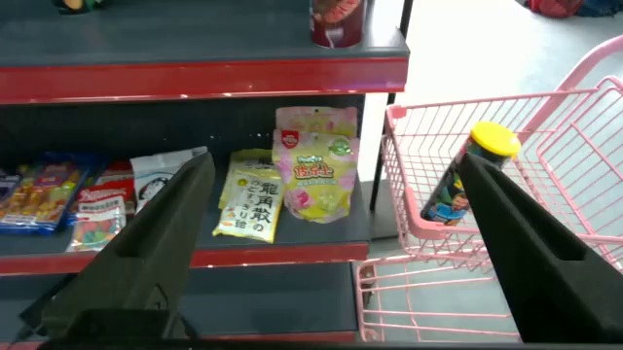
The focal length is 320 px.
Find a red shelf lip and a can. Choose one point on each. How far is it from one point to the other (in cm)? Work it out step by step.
Red shelf lip: at (146, 82), depth ≈ 37.2 cm
Can: at (338, 15), depth ≈ 34.7 cm
Difference across the image ≈ 23.1 cm
Depth difference = 37.2 - 34.7 = 2.5 cm
Straight-line distance = sqrt(difference across the image^2 + depth difference^2) = sqrt(23.1^2 + 2.5^2) = 23.2 cm
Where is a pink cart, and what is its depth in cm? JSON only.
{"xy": [546, 113], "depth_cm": 67.9}
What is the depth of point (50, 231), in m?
0.68
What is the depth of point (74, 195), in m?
0.73
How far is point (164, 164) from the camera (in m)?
0.76
